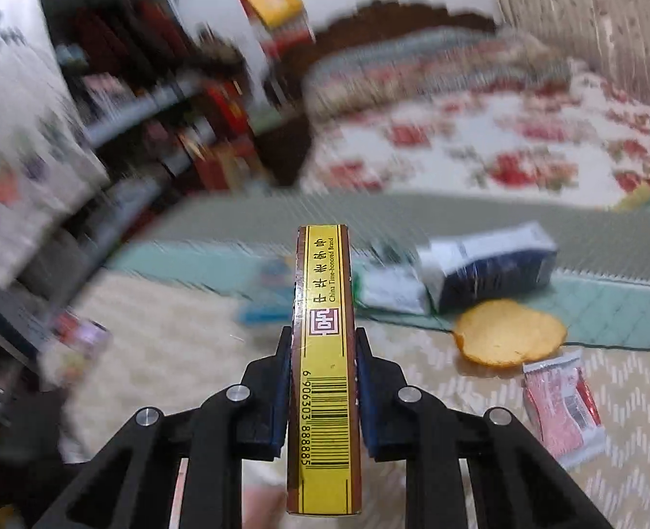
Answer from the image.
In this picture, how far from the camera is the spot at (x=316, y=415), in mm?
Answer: ~87 millimetres
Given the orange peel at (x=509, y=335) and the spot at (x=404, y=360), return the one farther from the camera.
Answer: the spot at (x=404, y=360)
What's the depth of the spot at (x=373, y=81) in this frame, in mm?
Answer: ~1220 millimetres
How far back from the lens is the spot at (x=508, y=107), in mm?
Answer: ~817 millimetres
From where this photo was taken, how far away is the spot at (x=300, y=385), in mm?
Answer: ~94 millimetres
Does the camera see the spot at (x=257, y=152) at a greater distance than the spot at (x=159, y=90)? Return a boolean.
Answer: true
